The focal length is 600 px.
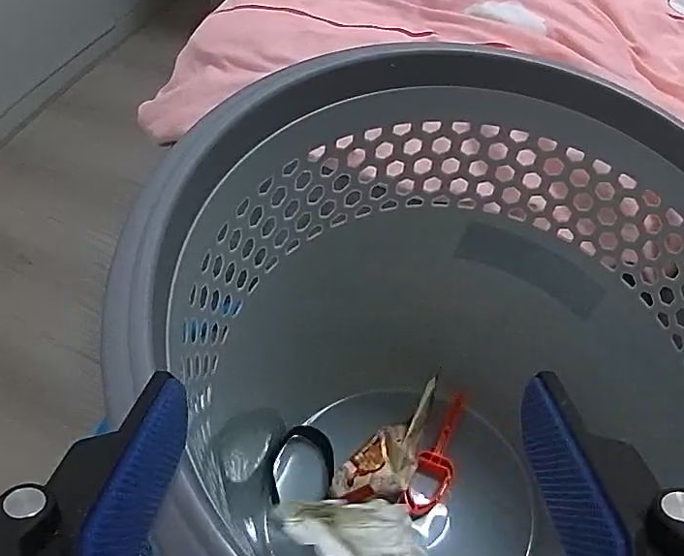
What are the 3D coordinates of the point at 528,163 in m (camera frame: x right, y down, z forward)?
(0.091, -0.056, 0.278)

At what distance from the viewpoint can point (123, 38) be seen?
1.373 metres

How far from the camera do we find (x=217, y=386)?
0.783 feet

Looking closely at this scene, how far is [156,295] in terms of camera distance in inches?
6.00

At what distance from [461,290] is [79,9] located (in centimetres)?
124.3

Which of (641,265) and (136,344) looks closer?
(136,344)

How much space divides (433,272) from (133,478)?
0.854 feet

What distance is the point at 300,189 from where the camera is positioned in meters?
0.251

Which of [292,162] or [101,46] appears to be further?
[101,46]

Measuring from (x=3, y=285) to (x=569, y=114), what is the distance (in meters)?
0.979

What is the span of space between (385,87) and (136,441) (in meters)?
0.191

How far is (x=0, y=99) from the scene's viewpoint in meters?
1.082

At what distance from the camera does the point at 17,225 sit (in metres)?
1.010

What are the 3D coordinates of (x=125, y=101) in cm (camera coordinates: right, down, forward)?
(-49.4, -39.6, 124.9)

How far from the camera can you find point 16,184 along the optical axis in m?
1.074

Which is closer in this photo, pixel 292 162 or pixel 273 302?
pixel 292 162

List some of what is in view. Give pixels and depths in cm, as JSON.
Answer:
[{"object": "round grey perforated plastic basket", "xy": [642, 129], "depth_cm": 24.0}]

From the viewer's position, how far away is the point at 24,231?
3.298 ft
